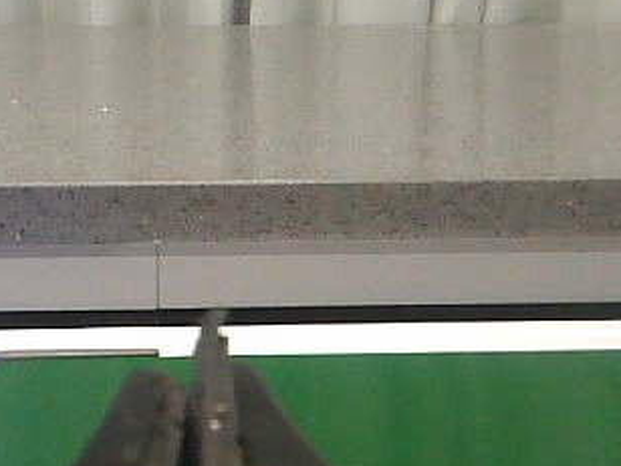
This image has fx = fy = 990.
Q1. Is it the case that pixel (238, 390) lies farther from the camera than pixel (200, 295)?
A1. no

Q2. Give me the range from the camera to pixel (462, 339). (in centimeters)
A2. 63.5 cm

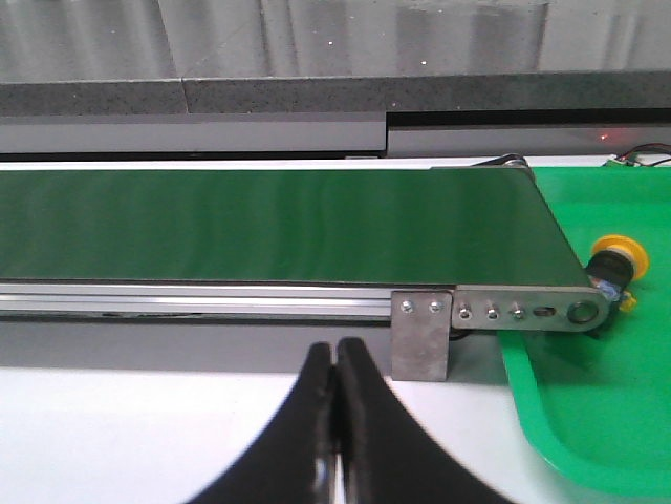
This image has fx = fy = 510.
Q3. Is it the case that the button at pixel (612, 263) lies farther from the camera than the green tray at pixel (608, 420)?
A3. yes

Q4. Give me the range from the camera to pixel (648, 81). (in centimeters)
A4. 53.3 cm

